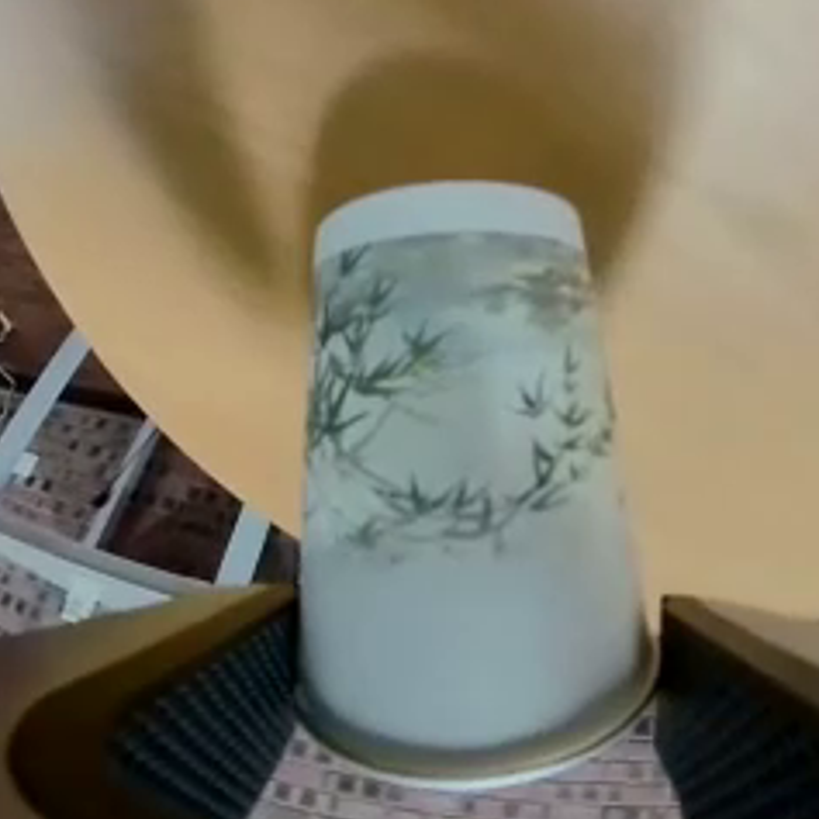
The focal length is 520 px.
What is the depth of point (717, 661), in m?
0.065
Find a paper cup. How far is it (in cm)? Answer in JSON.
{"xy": [475, 637], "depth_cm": 6.9}
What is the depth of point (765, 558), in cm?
24.6
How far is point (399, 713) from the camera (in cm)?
6.7
